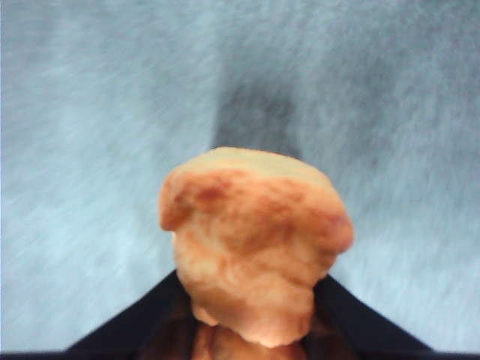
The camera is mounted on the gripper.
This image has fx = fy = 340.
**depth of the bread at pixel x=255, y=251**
7.9 centimetres

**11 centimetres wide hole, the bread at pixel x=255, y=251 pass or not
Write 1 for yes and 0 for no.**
1

